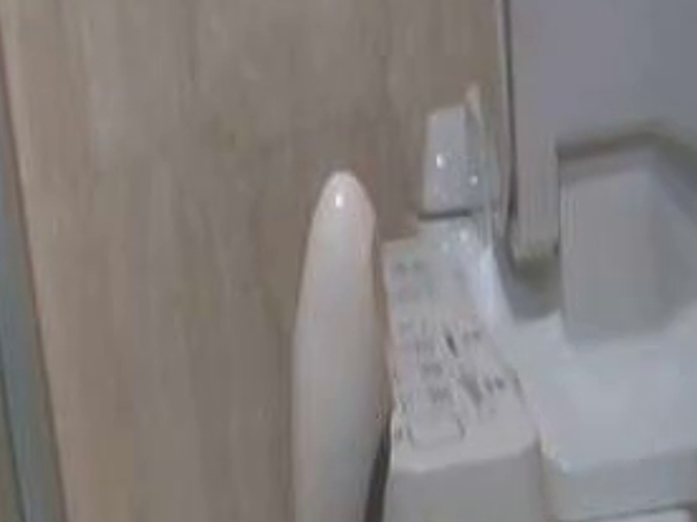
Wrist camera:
Q1. Tell me the distance from the viewpoint to the toilet brush at (337, 417). In meters, please. Round it.
A1. ~0.17m

Q2. Identify whichever of the surface at (84, 99) and the surface at (640, 331) lies farther from the camera.
A2. the surface at (84, 99)

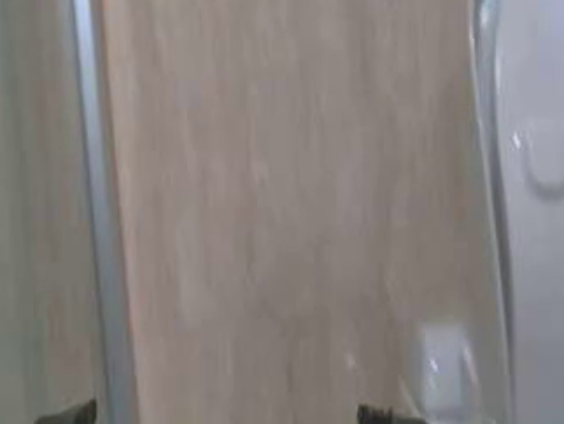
Q3. Tell me the distance from the viewpoint to the surface at (477, 396). In meters, please. Round it.
A3. ~0.52m

Q4. Identify whichever of the surface at (400, 356) and the surface at (522, 395) lies farther from the camera.
A4. the surface at (400, 356)

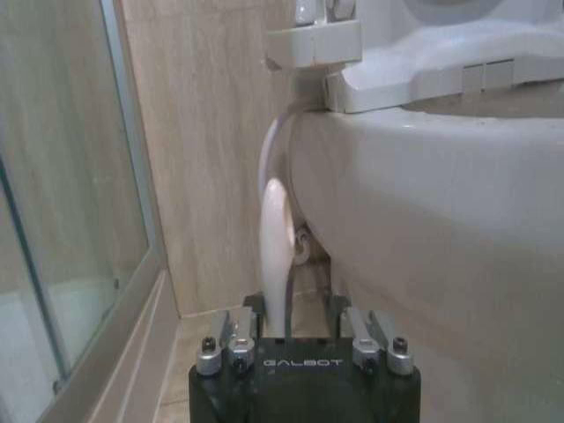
Q5. Tell me the distance from the viewpoint to the surface at (142, 335). In meters, please. Round it.
A5. ~0.61m

Q6. Identify whichever of the surface at (512, 127) and the surface at (40, 394) lies farther from the camera.
A6. the surface at (40, 394)

